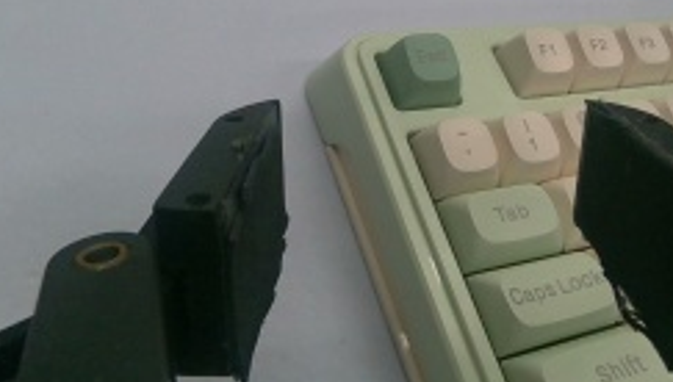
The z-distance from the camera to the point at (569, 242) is 5.5 inches.
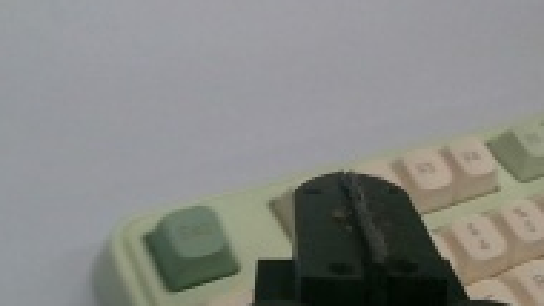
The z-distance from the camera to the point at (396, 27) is 13.6 inches.
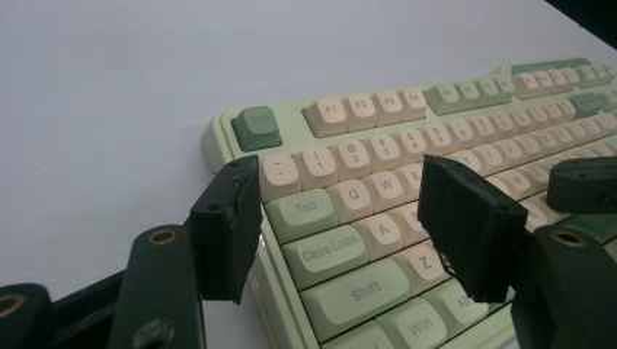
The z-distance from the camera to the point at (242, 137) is 5.6 inches.
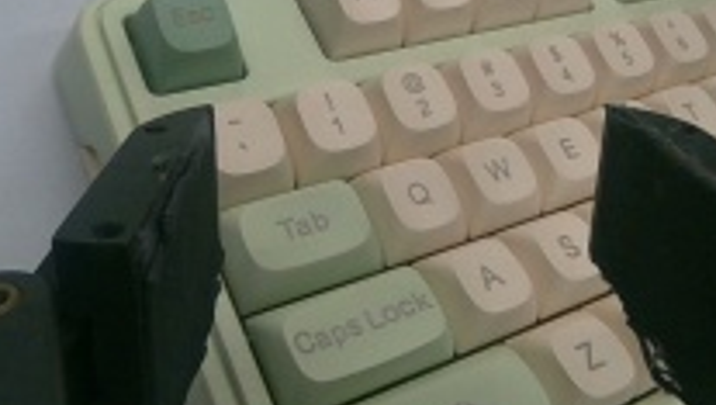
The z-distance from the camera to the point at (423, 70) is 5.9 inches.
